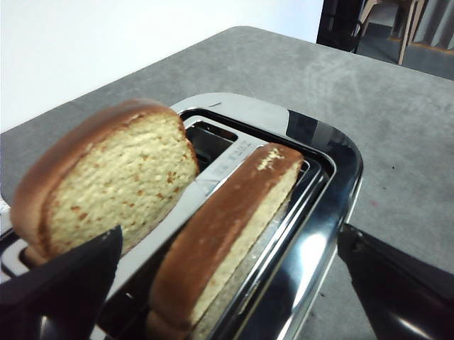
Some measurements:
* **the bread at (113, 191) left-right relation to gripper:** Left.
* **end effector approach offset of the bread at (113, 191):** 3.6 cm.
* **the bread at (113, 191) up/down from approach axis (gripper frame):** Up: 0.4 cm.
